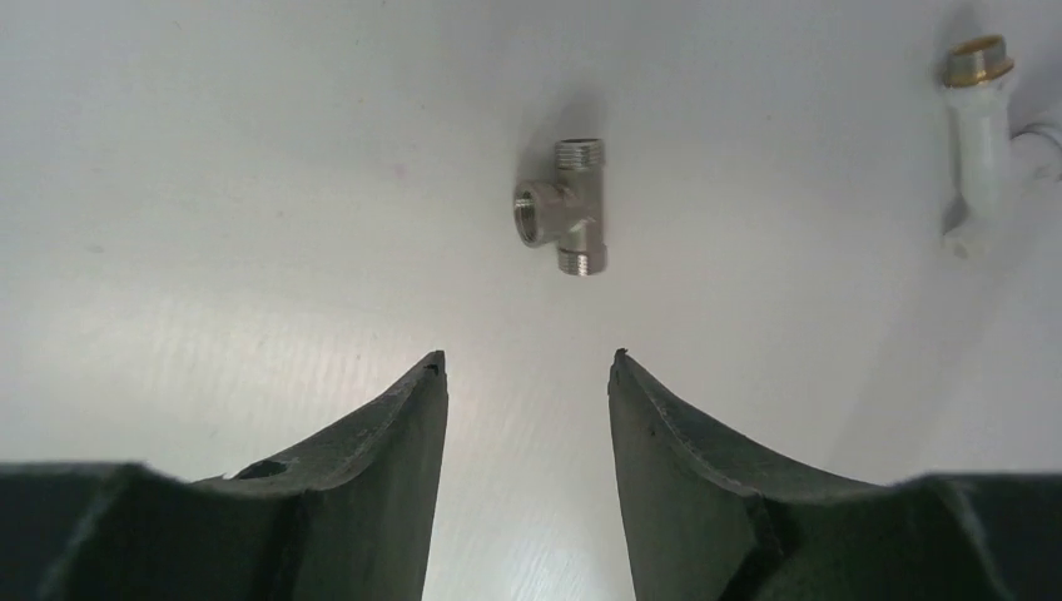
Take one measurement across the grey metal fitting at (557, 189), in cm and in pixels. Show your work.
Real size ~ 5.1 cm
Endpoints: (556, 145), (561, 270)
Apparent size = sqrt((561 - 556)**2 + (270 - 145)**2) = 125 px
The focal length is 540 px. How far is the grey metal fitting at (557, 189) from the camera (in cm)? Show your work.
Depth = focal length * real size / apparent size = 540 * 5.1 / 125 = 22.0 cm
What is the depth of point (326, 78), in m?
0.18
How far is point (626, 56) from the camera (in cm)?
21.2
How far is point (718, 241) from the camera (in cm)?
25.3
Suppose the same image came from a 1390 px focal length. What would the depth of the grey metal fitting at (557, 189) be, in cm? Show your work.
Depth = focal length * real size / apparent size = 1390 * 5.1 / 125 = 56.7 cm
